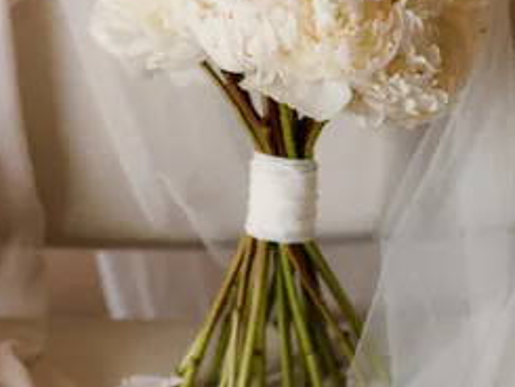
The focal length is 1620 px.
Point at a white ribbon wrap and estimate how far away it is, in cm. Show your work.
Location: (282, 198)
Edges: (278, 156), (284, 242)
Apparent size = sqrt((284 - 278)^2 + (242 - 156)^2) = 86 px
Actual size ≈ 5.8 cm
Distance = focal length * actual size / apparent size = 1620 * 5.8 / 86 = 109.3 cm
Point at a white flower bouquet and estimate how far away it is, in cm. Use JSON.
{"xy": [286, 83], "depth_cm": 98.5}
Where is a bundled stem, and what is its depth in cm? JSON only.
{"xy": [274, 297], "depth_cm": 114.5}
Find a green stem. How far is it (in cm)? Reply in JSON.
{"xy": [251, 333], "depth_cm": 111.8}
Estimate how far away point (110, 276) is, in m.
1.414
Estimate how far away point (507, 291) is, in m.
1.058
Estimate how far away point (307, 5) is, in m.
0.973
